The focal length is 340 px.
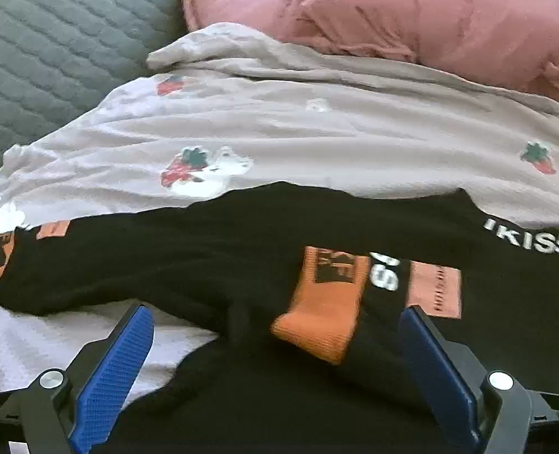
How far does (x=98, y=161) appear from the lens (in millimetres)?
401

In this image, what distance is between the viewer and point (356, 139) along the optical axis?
1.227ft

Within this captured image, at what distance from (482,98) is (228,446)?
0.513m

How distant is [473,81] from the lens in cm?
42.1

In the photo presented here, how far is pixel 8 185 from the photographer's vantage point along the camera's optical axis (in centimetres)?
38.3

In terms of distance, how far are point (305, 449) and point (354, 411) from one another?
3.7 cm

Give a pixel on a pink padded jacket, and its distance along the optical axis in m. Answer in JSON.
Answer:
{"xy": [446, 15], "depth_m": 0.390}

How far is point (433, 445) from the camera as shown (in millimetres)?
153

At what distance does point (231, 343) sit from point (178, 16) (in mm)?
748

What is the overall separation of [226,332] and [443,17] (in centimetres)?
50.1

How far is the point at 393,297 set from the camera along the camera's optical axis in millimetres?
235

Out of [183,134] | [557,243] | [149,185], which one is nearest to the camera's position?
[557,243]

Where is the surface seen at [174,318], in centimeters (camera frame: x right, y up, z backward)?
(-7.7, -6.8, -23.8)

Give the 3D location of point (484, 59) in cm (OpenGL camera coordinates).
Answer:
(30.4, 24.5, -39.1)

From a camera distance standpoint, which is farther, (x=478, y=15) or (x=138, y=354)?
(x=478, y=15)

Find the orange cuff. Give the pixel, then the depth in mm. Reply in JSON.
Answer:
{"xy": [324, 309], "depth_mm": 228}

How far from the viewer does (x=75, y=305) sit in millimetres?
235

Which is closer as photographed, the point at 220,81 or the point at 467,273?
the point at 467,273

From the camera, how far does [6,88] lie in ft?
1.380
